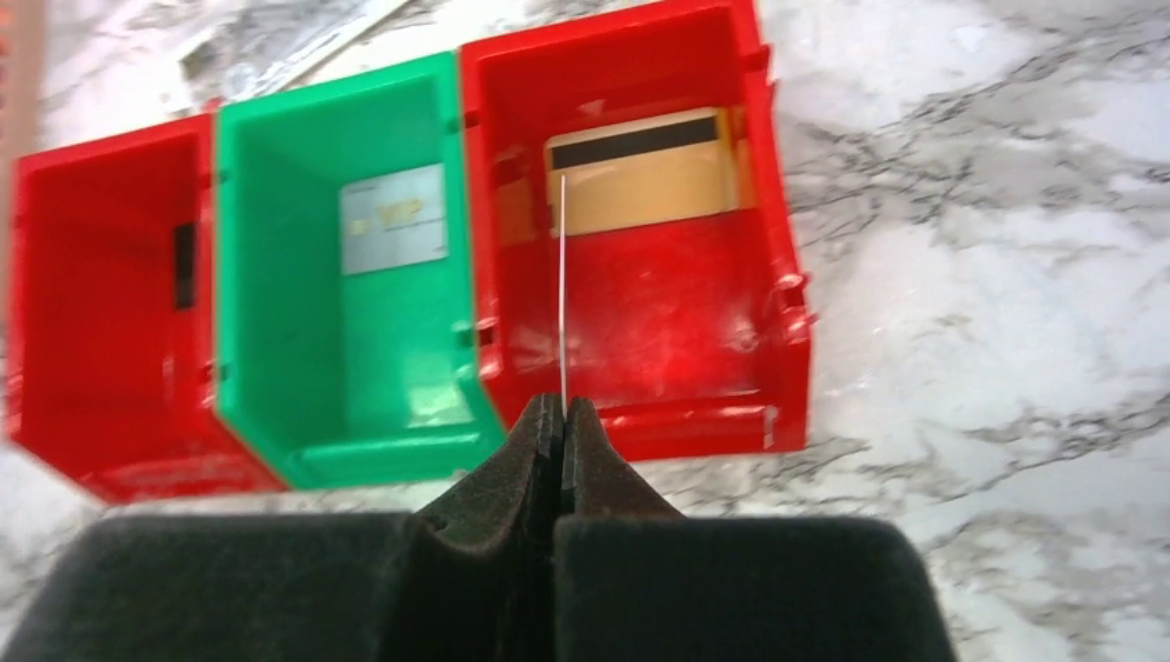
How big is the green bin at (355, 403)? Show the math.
Physical span ≈ 18.4 cm
Opposite edges: (317, 86), (368, 482)
Span in pixels = √((368 - 317)² + (482 - 86)²) = 399 px
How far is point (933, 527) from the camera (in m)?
0.257
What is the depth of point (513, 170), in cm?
26.2
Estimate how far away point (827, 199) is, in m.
0.283
